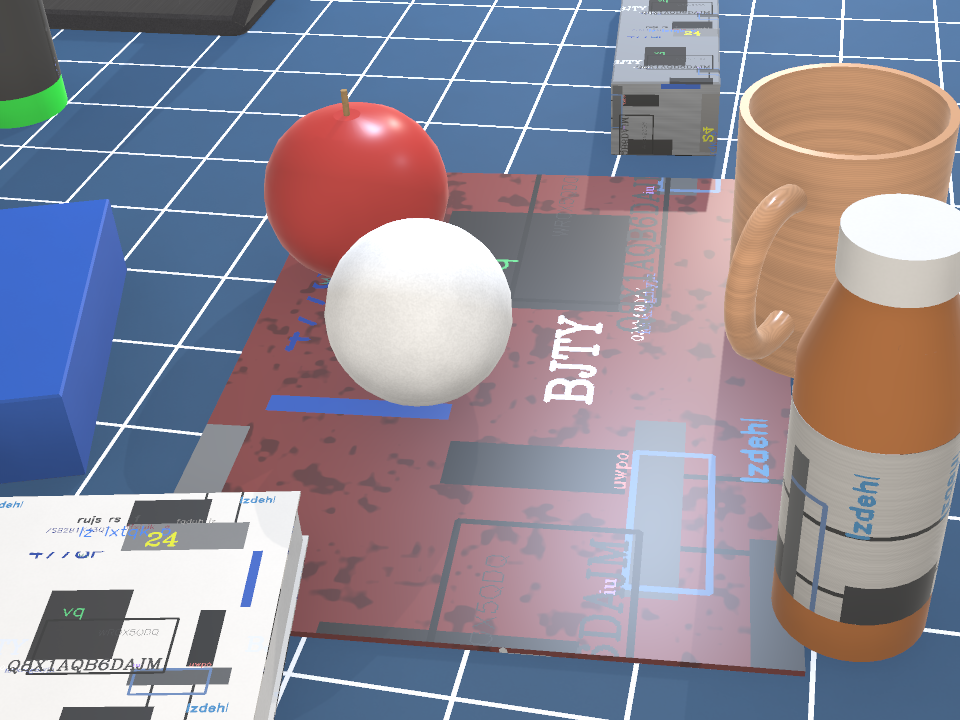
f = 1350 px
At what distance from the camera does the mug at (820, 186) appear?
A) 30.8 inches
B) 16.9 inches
B
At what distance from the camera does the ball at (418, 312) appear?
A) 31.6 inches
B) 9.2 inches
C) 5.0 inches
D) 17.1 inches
D
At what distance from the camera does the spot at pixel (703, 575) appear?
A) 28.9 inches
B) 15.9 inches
B
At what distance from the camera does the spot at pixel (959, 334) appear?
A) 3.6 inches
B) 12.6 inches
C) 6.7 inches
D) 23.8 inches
B
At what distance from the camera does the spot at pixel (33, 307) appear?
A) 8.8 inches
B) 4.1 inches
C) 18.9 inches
C
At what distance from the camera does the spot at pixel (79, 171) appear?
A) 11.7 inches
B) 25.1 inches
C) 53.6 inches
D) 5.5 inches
B
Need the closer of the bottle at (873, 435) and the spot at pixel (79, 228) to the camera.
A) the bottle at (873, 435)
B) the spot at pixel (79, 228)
A
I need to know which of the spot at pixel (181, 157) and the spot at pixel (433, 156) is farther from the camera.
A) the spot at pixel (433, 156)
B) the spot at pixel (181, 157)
B
